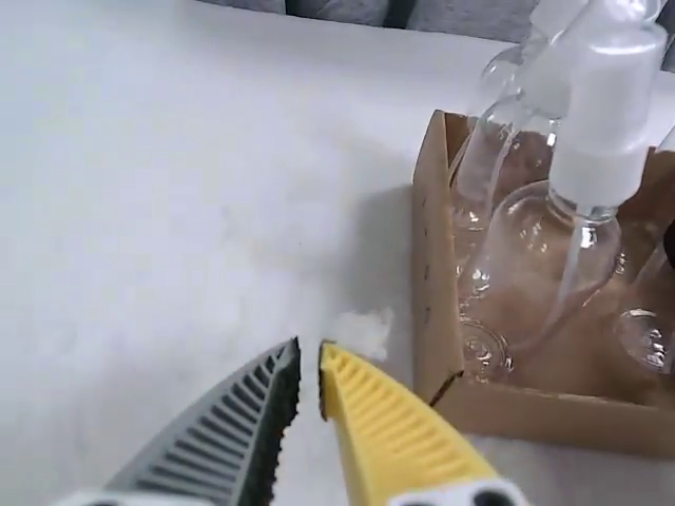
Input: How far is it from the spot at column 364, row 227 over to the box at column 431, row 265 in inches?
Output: 2.0
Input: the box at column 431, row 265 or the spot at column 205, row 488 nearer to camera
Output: spot at column 205, row 488
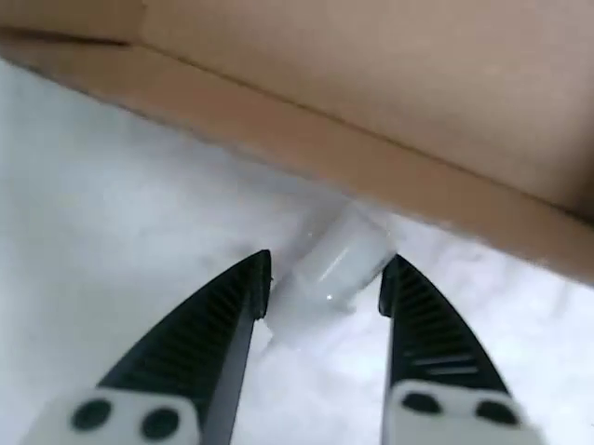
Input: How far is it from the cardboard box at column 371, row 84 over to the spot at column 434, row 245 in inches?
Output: 2.2
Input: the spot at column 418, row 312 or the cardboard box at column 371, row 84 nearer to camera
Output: spot at column 418, row 312
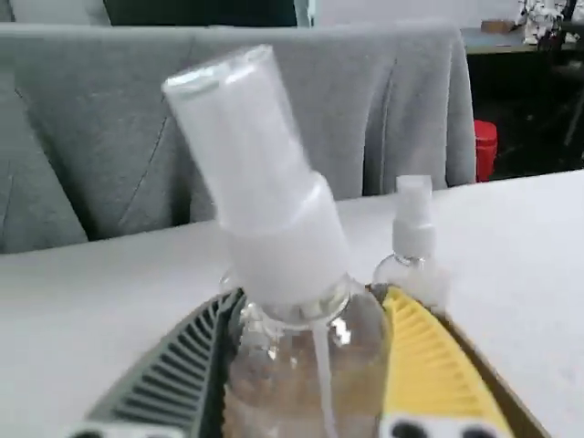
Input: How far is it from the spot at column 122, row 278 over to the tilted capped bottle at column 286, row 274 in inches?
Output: 11.4
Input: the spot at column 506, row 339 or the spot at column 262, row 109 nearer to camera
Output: spot at column 262, row 109
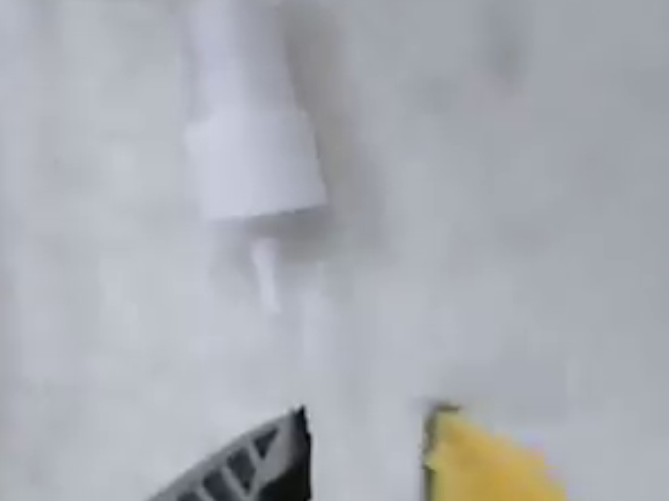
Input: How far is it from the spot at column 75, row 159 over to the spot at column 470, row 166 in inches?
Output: 3.0
